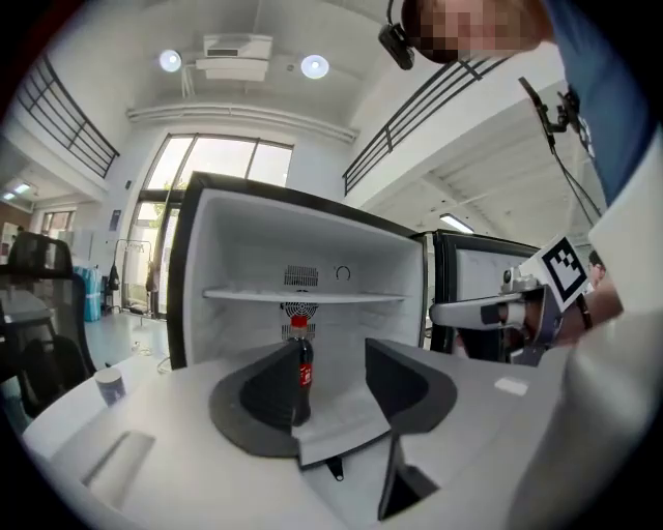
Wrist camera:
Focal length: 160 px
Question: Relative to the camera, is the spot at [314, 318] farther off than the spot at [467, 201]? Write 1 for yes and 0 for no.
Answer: 0

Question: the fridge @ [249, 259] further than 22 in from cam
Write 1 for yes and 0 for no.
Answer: 0

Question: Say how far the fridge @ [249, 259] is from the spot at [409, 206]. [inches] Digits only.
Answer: 114.7

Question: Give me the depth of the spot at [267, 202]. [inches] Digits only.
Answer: 6.7

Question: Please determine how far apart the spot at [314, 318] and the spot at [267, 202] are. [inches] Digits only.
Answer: 12.4

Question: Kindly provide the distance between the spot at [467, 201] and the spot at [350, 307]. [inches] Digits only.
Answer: 113.1

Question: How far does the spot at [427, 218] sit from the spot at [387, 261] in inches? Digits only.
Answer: 126.4

